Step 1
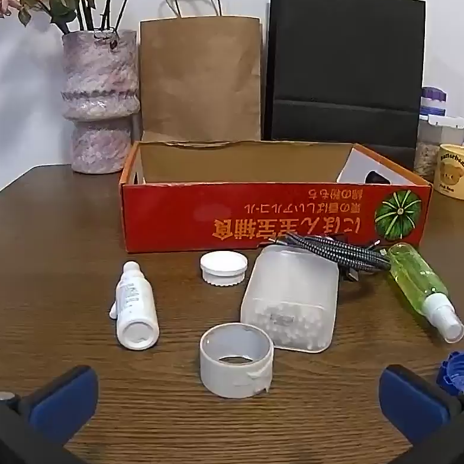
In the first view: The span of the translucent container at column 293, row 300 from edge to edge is 6 cm.
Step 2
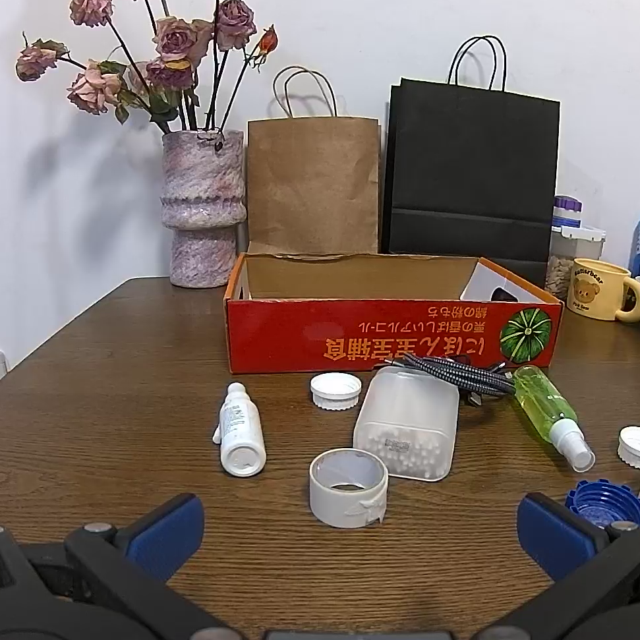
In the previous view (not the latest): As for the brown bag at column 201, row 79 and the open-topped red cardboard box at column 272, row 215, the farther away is the brown bag.
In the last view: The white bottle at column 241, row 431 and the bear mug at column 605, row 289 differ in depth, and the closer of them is the white bottle.
